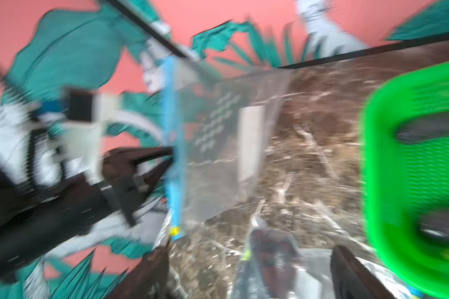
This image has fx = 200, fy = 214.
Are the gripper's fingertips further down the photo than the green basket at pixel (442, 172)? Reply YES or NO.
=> YES.
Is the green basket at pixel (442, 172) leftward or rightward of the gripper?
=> Right.
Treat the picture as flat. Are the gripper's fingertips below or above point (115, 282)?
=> Above.
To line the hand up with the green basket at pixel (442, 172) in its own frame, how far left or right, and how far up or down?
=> Right: 29.5 cm; down: 8.6 cm.
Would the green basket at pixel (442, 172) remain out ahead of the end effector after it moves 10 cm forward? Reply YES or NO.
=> YES
